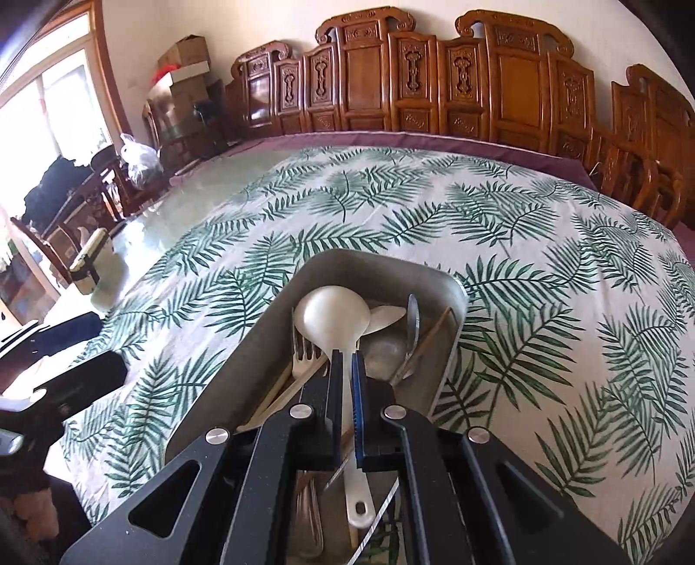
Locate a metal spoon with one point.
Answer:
(412, 324)

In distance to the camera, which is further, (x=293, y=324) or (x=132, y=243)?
(x=132, y=243)

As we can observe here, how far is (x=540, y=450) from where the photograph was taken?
0.123 metres

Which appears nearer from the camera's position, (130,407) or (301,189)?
(130,407)

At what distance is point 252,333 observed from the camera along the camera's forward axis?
0.167 m

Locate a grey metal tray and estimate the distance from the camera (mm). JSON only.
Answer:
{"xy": [269, 322], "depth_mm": 180}

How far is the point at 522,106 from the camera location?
27.27 inches

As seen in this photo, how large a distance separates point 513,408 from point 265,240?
0.330 meters

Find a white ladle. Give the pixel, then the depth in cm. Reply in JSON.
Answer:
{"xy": [332, 315], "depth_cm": 17.4}

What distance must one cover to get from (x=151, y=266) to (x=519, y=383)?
0.512 metres

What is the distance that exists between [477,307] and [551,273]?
111 mm

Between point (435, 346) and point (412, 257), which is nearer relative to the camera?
point (435, 346)

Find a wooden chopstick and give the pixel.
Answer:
(428, 337)

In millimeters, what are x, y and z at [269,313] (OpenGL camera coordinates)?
(-52, -14, -178)

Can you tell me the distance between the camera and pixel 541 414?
0.140m

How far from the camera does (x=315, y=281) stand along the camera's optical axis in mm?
210

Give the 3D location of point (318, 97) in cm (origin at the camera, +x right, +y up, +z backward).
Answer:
(-14.2, 101.9, -111.3)

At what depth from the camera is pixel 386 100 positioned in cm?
97.6

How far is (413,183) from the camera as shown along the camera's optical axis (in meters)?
0.389

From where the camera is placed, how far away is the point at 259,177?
0.521 metres
